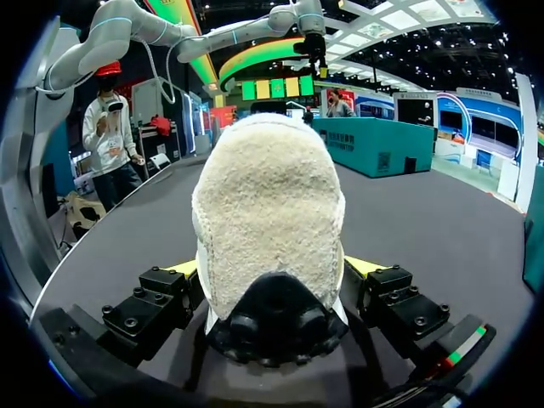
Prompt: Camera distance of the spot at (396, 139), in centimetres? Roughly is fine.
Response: 35 centimetres or so.

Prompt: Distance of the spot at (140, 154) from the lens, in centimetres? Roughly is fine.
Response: 151 centimetres, roughly.

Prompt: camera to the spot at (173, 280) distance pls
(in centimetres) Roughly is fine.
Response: I'd say 6 centimetres.

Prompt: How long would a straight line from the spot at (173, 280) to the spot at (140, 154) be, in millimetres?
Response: ~2062 millimetres

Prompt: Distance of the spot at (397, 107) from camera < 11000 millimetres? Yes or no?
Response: yes

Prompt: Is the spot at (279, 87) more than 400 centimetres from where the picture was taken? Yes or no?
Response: yes

